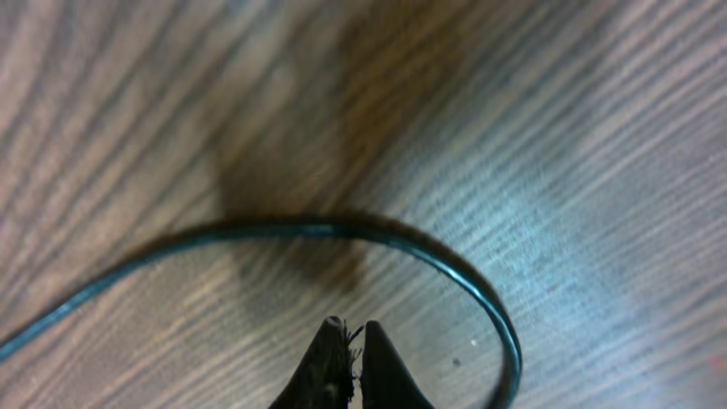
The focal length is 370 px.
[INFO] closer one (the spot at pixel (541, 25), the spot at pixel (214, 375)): the spot at pixel (541, 25)
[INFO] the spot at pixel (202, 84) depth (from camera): 8.3 cm
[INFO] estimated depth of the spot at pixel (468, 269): 10.3 cm
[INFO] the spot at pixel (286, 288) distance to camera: 11.0 cm
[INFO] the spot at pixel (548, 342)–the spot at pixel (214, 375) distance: 11.5 cm
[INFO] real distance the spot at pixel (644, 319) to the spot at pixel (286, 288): 10.6 cm
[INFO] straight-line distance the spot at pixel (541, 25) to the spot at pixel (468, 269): 6.2 cm
